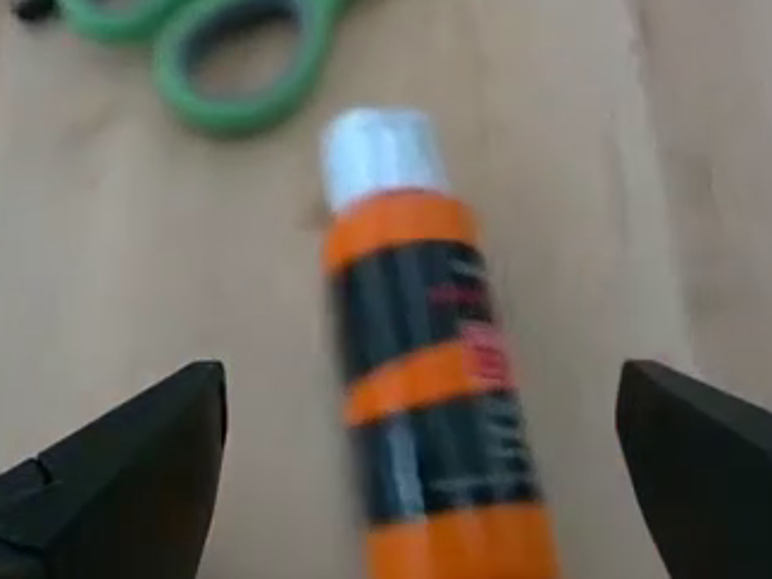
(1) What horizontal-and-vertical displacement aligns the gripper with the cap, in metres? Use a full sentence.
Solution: To point right at the cap, I need to shift 0.005 meters left and 0.020 meters up.
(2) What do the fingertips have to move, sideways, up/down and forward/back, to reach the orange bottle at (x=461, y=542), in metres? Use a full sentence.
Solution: From the current fingertip position, the orange bottle is reached by moving 0.007 meters right, 0.030 meters down and 0.003 meters forward.
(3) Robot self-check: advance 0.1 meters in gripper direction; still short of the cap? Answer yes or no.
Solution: no
